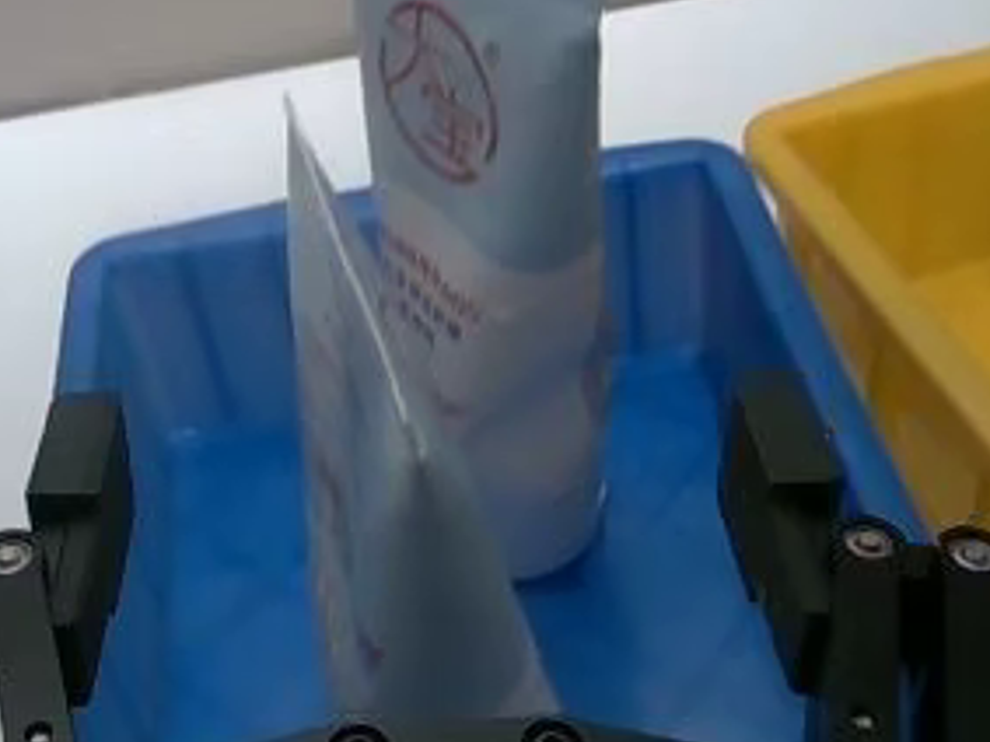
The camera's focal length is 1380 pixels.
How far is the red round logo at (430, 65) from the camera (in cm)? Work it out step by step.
Physical size ≈ 3.8 cm
Endpoints: (409, 2), (469, 181)
Size in the image = √((469 - 409)² + (181 - 2)²) = 189 px
Depth = focal length × physical size / size in the image = 1380 × 3.8 / 189 = 27.7 cm
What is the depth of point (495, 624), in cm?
18.5
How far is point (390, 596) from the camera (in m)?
0.180
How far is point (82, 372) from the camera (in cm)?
34.8
